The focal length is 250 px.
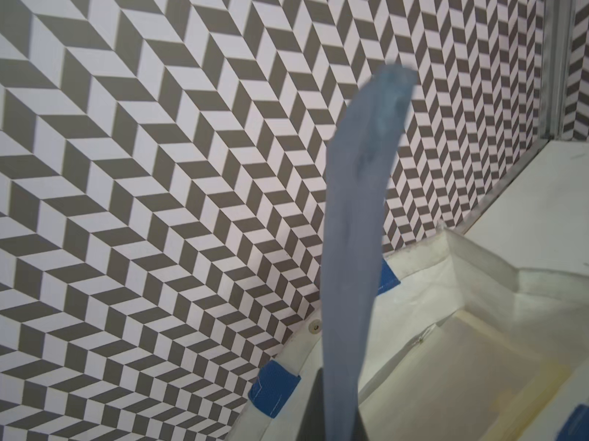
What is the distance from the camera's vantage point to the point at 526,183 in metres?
0.448

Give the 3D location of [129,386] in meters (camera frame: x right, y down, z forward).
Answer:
(-0.214, 0.204, 0.333)

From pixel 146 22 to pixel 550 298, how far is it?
0.389 meters

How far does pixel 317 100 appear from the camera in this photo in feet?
1.031

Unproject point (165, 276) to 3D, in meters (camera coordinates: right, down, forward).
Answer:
(-0.153, 0.065, 0.309)

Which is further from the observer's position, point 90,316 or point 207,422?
point 207,422

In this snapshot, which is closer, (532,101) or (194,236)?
(194,236)

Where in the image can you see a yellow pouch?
(462,362)

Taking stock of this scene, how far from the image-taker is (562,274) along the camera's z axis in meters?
0.157

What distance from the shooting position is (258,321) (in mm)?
383

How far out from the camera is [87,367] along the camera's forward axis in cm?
30.7

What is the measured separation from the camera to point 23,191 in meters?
0.238

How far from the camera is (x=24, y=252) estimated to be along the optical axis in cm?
25.3

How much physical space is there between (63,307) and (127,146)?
175 millimetres

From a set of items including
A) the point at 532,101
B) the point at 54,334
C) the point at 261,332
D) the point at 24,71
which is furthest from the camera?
the point at 532,101

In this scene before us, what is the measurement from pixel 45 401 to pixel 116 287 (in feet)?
0.494

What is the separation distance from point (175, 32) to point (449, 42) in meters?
0.369

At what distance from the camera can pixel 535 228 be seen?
386 millimetres
